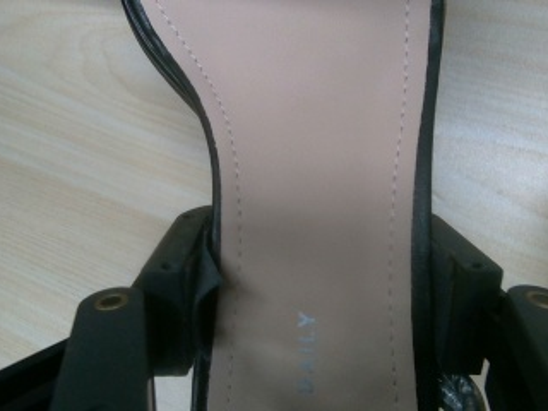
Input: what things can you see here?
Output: a pinkish-tan and black shoe or sandal, black gripper fingers, a light wood-grain surface
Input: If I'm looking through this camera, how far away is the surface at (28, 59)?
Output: 188 millimetres
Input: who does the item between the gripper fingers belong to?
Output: can't tell from the photo
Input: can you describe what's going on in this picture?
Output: a black gripper has its fingers on either side of what looks like a sandal or shoe with a pinkish-tan stitched insole and black edges, above a light wood-grain surface.
